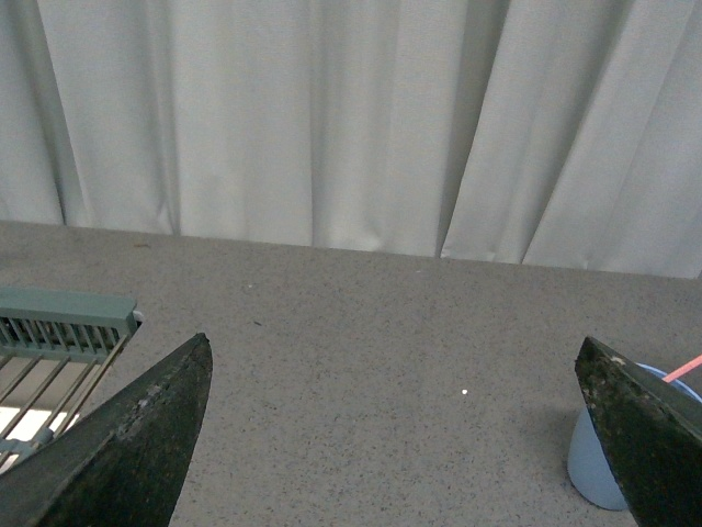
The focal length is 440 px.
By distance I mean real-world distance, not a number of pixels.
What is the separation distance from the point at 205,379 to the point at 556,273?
645 millimetres

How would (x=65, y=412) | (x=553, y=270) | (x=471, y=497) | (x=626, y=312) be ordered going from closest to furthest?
1. (x=471, y=497)
2. (x=65, y=412)
3. (x=626, y=312)
4. (x=553, y=270)

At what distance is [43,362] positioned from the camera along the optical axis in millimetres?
497

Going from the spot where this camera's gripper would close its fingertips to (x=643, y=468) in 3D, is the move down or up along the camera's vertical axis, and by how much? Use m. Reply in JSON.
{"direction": "down", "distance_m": 0.017}

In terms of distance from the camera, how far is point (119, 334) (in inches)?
19.38

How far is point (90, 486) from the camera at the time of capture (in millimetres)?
60

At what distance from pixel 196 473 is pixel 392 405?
18.5 centimetres

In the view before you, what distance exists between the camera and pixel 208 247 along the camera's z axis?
645mm

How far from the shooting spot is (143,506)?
0.073 metres

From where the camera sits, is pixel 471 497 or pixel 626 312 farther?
pixel 626 312

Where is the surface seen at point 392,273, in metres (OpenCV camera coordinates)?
(0.059, 0.005, 0.616)

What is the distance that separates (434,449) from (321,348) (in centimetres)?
16.1

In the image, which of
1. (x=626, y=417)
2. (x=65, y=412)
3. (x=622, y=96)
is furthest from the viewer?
(x=622, y=96)

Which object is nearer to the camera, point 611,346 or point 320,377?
point 320,377

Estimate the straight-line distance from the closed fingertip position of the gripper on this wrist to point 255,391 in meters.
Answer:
0.360

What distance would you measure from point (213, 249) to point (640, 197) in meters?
0.603

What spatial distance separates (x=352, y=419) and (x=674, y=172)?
1.727ft

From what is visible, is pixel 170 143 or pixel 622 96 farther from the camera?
pixel 170 143

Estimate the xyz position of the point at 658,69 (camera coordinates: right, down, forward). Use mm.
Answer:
(351, -228, 493)

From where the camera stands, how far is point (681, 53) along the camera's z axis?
0.497m

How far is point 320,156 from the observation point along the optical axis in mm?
595

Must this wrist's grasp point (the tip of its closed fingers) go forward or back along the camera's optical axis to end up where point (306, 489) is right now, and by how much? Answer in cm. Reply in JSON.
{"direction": "forward", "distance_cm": 25.2}

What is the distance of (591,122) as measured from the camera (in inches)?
20.80

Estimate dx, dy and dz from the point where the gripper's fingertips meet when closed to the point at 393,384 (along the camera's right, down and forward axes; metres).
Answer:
(0.034, 0.099, 0.349)

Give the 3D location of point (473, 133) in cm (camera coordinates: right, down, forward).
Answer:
(16.1, -17.9, 56.9)

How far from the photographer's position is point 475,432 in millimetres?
410

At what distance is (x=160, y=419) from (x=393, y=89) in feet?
1.725
